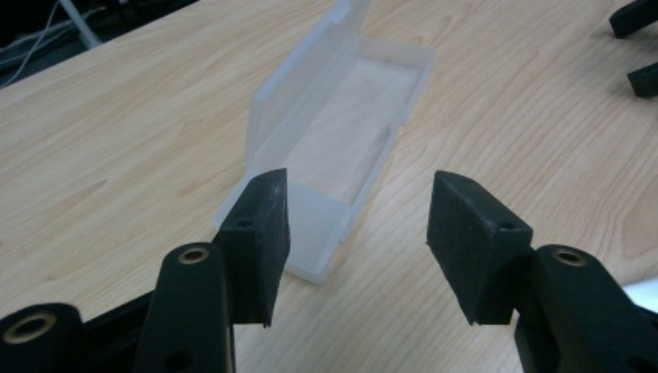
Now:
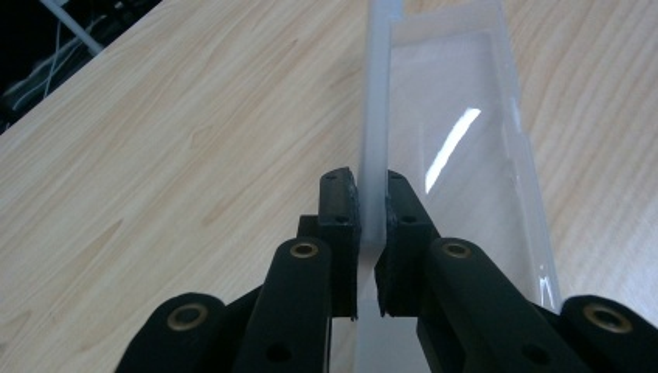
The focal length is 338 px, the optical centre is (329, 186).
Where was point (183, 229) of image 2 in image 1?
[161, 195]
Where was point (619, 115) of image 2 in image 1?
[507, 167]
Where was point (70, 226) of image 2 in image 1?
[55, 178]
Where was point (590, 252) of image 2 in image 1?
hidden
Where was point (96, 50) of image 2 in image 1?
[89, 37]
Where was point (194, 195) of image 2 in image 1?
[176, 170]
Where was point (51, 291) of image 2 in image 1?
[27, 229]
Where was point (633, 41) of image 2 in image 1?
[526, 119]
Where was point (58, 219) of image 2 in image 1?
[44, 171]
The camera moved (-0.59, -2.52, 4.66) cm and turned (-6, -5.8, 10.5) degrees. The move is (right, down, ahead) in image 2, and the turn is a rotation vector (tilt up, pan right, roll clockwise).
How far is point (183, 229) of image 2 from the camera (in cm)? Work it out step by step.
Match in image 1: (161, 195)
Lens distortion: small
With the camera's turn undone = (161, 195) rotated by (6, 5.8, -10.5) degrees = (203, 186)
Disparity in y = 186 − 229 = -43 px
Pixels from centre = 186 − 186 = 0 px
Depth = (focal length × move down − pixels from centre × move ahead) / disparity = (338 × (-2.52) − 0 × 4.66) / (-43) = (-851.76 − 0) / (-43) = -851.76 / (-43) = 19.8 cm
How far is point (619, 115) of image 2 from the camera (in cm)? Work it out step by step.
Match in image 1: (507, 167)
Lens distortion: small
With the camera's turn undone = (507, 167) rotated by (6, 5.8, -10.5) degrees = (546, 91)
Disparity in x = 546 − 619 = -73 px
Pixels from centre = 546 − 329 = 217 px
Depth = (focal length × move right − pixels from centre × move ahead) / disparity = (338 × (-0.59) − 217 × 4.66) / (-73) = (-199.42 − 1011.22) / (-73) = -1210.64 / (-73) = 16.6 cm
